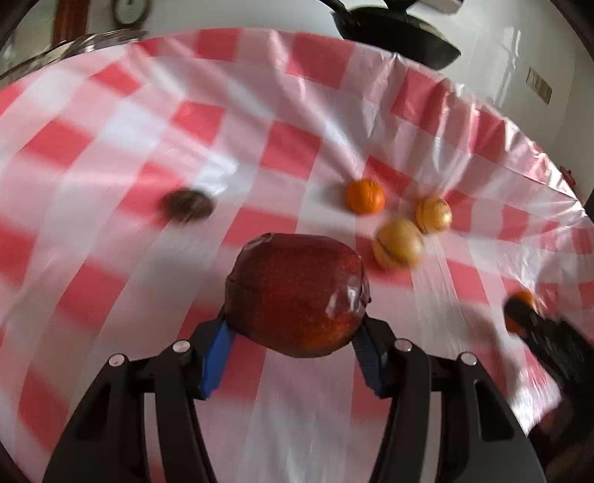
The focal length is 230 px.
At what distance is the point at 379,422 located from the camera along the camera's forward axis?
0.342ft

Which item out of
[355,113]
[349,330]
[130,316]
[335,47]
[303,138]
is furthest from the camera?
[303,138]

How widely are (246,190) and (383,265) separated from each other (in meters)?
0.150

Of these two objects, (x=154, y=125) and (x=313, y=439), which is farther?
(x=154, y=125)

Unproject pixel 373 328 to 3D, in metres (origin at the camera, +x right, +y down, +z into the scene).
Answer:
(0.030, 0.035, 0.085)

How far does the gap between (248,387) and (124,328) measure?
89 mm

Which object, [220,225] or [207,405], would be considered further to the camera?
[220,225]

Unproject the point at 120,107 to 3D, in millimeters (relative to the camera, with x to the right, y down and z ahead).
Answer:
(-166, -127, 146)

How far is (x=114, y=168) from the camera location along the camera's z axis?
0.141m

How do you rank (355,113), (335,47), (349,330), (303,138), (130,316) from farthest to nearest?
(303,138) > (355,113) > (335,47) > (130,316) > (349,330)

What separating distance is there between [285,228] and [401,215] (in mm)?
144

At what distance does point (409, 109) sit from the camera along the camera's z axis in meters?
0.183

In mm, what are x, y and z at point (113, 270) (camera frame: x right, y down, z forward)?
(-143, 23, 140)

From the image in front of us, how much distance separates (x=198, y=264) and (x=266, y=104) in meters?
0.170

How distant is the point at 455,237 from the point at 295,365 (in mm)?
254

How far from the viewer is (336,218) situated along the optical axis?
231mm

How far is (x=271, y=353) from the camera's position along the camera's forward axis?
12.9 centimetres

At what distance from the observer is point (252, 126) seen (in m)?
0.226

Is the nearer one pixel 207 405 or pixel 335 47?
pixel 207 405

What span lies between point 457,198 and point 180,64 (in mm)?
367

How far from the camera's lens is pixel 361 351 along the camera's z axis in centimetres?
8.9

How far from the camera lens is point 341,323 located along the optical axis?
0.266 feet

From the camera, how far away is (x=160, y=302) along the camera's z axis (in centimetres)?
13.5
